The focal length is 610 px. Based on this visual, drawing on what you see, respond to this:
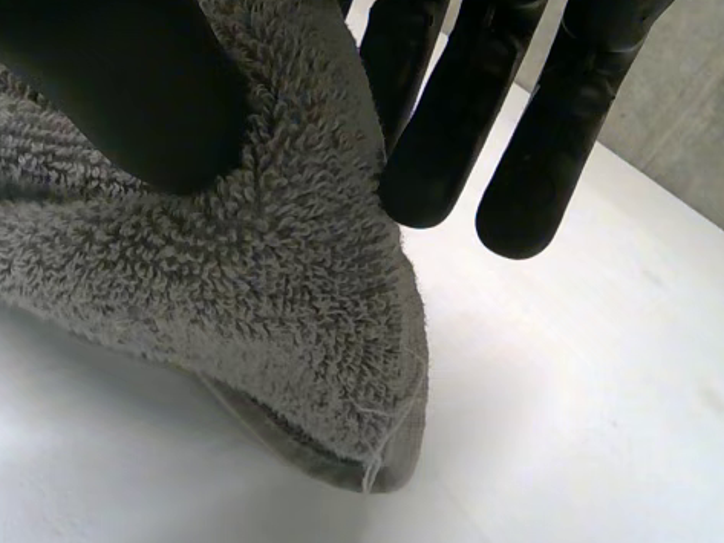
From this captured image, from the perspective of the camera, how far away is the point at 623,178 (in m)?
0.616

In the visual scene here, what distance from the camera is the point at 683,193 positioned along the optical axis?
0.642 metres

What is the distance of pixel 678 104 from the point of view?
2.066 feet

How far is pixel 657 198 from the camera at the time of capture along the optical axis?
1.996ft

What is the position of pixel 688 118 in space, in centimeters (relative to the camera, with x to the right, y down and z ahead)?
(33.5, -15.8, 62.7)

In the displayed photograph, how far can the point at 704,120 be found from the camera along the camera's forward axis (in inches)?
24.27

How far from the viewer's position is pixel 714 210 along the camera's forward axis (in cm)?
62.6

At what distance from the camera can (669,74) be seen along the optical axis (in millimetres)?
630

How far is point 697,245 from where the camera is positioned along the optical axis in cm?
55.0

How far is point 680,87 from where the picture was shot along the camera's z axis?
62.6 centimetres

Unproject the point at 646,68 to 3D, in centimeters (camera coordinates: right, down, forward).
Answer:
(30.2, -21.7, 64.3)
